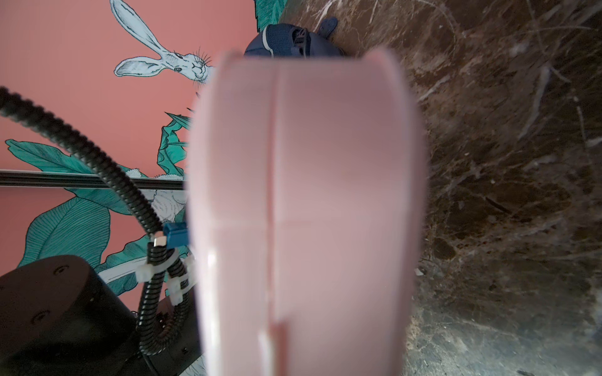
Q1. the depth at pixel (159, 122)? Roughly is fine. Don't use digits.
A1. sixty-two centimetres

Q2. What depth would a depth sensor at the camera report for pixel (437, 339)? Roughly is fine. Don't use digits.
A2. eighteen centimetres

Q3. How far is pixel (145, 177) away from pixel (437, 339)? Roughly is fine. Don't use digits.
A3. ninety-eight centimetres

Q4. the depth at pixel (81, 211)? Roughly is fine. Don't use digits.
A4. seventy-one centimetres

Q5. Which lies at a shorter distance from the camera: pixel (168, 211) or pixel (156, 76)?
A5. pixel (156, 76)

Q6. What is the depth value of pixel (486, 85)? Roughly is fine. Don't use digits.
A6. fifteen centimetres

Q7. From the camera, how far is pixel (145, 177)? Roughly is fine. Don't use digits.
A7. eighty-two centimetres

Q8. Not the pixel distance, the real one: how far is pixel (156, 76) from pixel (81, 211)? Roughly is fine. Don't use digits.
A8. fifty-four centimetres

